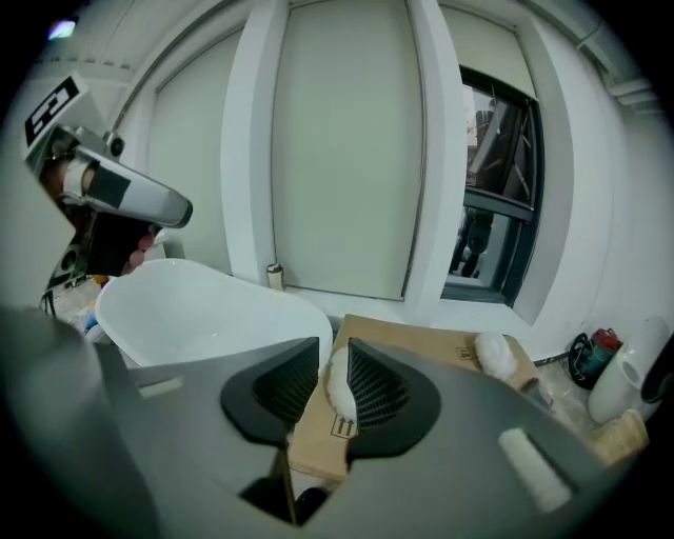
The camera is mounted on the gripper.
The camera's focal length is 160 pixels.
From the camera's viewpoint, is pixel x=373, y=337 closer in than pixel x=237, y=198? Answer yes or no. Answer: Yes
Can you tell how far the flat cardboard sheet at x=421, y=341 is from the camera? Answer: 0.476 meters
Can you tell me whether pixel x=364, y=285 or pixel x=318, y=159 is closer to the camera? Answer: Pixel x=318, y=159
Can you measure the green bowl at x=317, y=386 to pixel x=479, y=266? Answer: No green bowl visible
